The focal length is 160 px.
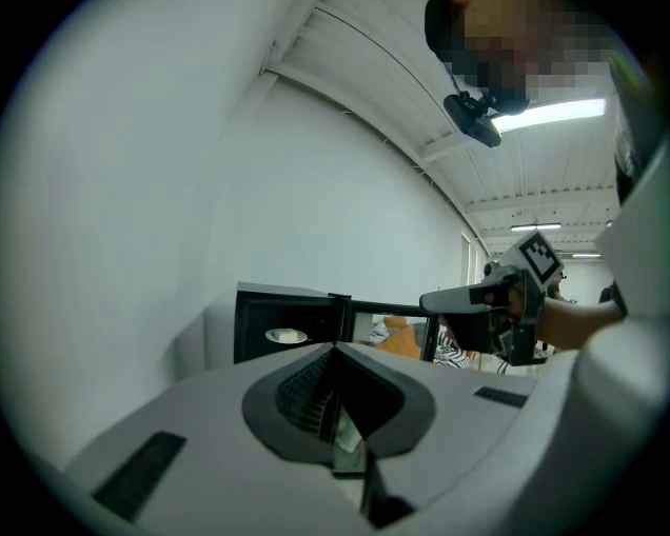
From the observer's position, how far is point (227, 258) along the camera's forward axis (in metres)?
0.791

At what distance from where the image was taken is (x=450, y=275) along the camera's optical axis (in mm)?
2257

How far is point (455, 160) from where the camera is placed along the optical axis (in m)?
1.539

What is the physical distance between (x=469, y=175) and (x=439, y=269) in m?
1.468

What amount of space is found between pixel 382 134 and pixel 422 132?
0.459 m

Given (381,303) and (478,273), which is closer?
(381,303)

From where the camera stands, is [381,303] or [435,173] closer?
[381,303]

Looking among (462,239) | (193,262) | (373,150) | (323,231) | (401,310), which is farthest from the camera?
(462,239)

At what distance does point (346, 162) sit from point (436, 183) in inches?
60.06

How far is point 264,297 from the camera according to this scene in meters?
0.436

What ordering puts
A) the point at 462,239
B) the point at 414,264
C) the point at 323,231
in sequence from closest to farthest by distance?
the point at 323,231 < the point at 414,264 < the point at 462,239

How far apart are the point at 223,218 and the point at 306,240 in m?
0.520

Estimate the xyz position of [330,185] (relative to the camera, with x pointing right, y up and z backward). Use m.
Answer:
(-0.036, 0.624, -1.124)

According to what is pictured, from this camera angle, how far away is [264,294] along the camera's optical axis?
436 mm

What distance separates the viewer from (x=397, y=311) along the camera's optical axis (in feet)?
1.776

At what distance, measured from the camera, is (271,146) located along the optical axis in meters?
0.886

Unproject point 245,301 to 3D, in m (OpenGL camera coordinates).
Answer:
(-0.249, -0.095, -0.407)

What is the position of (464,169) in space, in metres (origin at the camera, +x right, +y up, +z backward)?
(1.783, 1.371, -1.622)

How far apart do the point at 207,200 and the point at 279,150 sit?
589 millimetres

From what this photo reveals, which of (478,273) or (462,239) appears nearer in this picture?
(462,239)

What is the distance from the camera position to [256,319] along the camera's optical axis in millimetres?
466

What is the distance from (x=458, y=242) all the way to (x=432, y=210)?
111.9 cm

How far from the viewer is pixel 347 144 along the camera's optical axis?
1203 millimetres
